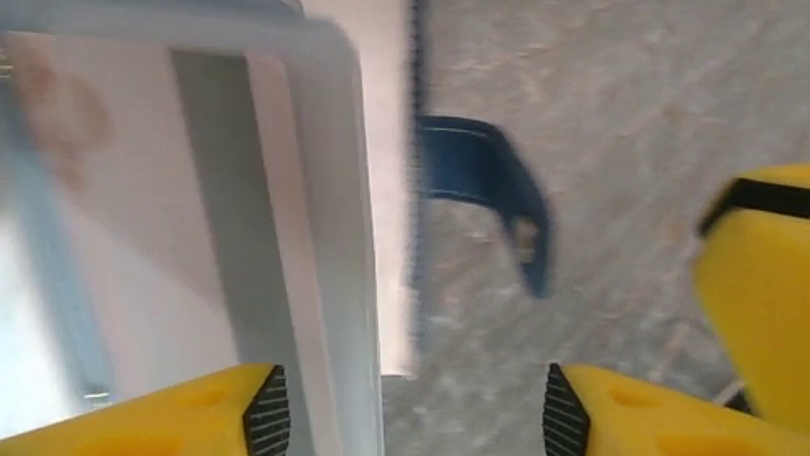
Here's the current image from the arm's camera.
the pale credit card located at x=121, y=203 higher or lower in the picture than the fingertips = higher
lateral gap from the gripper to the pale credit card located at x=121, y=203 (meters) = 0.057 left
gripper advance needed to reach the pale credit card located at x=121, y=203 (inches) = 1.5
